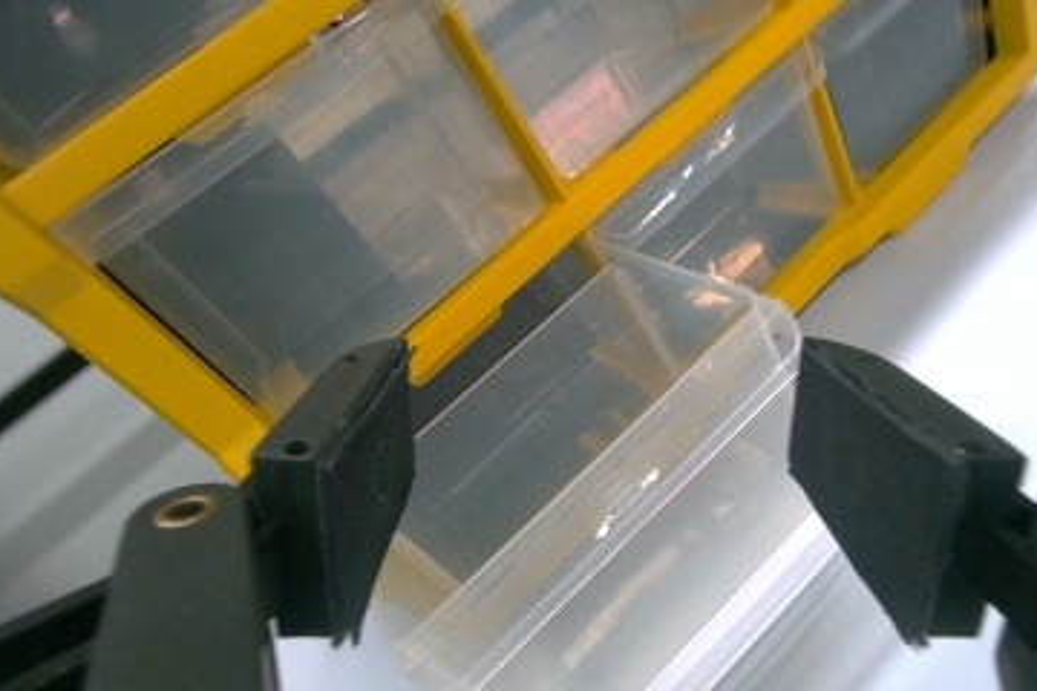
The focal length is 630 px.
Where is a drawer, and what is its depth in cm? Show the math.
Location: (312, 217)
Edge pixels: (166, 322), (479, 102)
Apparent size = sqrt((479 - 166)^2 + (322 - 102)^2) = 383 px
Real size: about 11.3 cm
Depth = focal length * real size / apparent size = 630 * 11.3 / 383 = 18.6 cm
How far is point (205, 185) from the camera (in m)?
0.157
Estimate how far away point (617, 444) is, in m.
0.138
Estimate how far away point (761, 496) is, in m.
0.232
